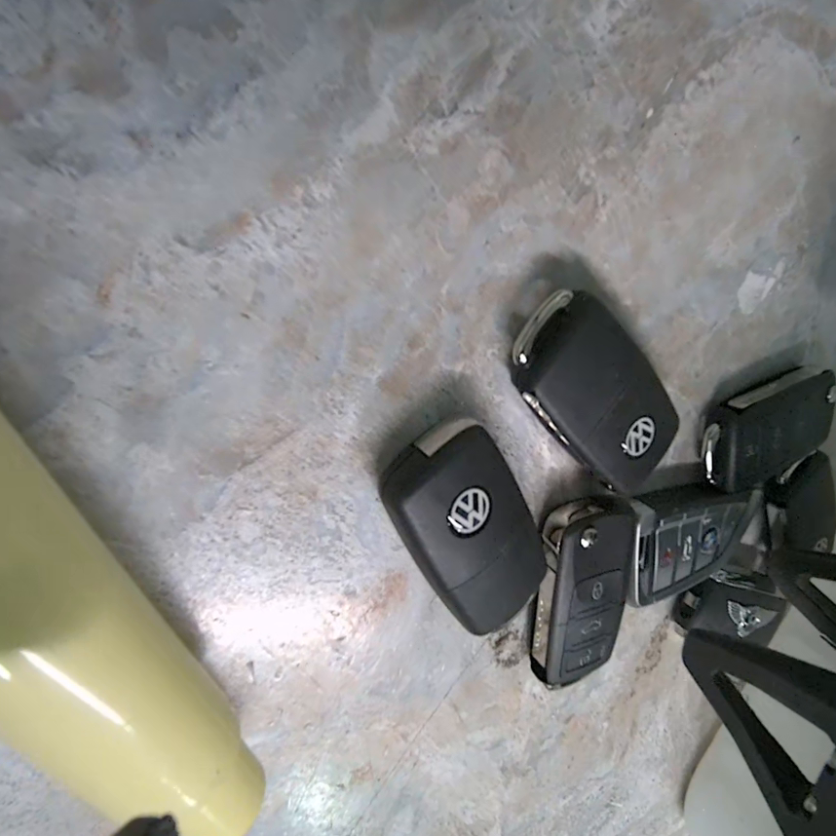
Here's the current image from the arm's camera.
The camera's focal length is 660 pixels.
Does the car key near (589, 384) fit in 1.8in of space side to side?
yep
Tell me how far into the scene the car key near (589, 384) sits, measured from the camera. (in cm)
about 18.2cm
